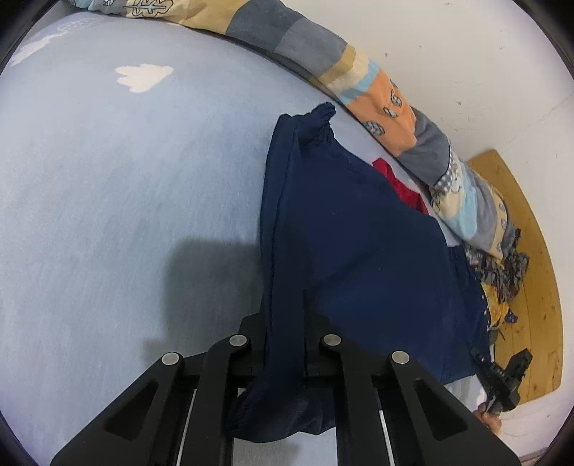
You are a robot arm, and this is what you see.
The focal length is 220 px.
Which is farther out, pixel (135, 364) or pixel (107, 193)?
pixel (107, 193)
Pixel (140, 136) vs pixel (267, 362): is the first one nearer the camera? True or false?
false
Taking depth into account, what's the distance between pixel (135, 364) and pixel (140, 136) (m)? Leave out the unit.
0.171
